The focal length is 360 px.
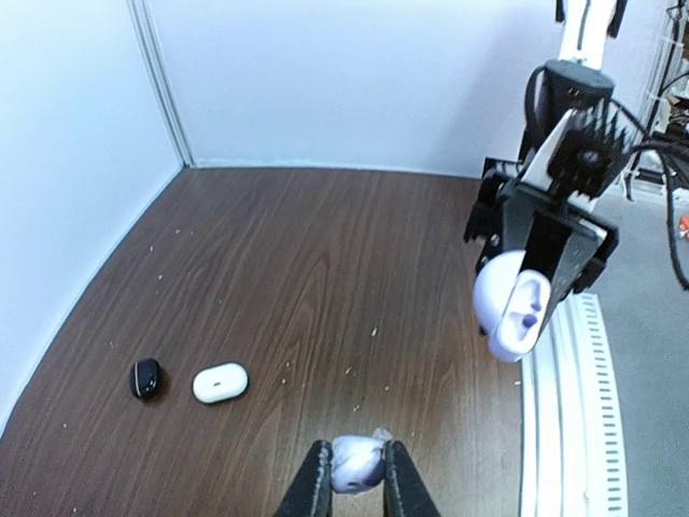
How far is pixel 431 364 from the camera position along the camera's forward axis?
405mm

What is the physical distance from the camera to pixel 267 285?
50.7 cm

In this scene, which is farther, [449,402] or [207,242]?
[207,242]

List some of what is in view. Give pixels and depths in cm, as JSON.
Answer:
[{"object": "pale lavender earbud", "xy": [355, 462], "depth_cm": 8.1}]

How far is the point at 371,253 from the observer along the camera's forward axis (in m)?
0.535

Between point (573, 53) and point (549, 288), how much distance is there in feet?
0.948

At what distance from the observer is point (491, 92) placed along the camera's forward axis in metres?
0.580

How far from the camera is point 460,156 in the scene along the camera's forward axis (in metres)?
0.692

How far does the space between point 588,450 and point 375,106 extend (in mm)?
658

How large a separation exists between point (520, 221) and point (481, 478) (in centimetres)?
26.6

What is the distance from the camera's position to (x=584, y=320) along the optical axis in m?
0.419

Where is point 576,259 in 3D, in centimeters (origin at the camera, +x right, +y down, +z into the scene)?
(12.9, -0.6, 18.3)

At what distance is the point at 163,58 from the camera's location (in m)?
0.638

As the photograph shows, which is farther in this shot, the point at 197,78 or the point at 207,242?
the point at 197,78

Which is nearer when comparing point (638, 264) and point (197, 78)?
point (638, 264)

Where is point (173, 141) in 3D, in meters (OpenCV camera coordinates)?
(-0.438, -0.311, 0.772)

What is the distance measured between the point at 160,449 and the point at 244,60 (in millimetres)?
690

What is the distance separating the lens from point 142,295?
1.676 ft
